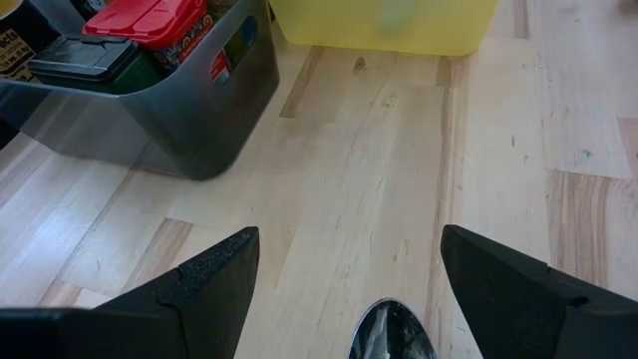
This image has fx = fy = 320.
<question>From the hand camera, give the red-lidded container seen at 166,25's vertical offset from the gripper centerline. I need it in centimetres. Roughly is fine.</question>
<answer>up: 8</answer>
<question>Would a 22 centimeters advance of the TCP along its approach vector fall short of the red-lidded container seen at 166,25? Return a boolean.</question>
<answer>False</answer>
<question>Must the jaws be moved left so they line up with the red-lidded container seen at 166,25? Return a boolean.</question>
<answer>True</answer>
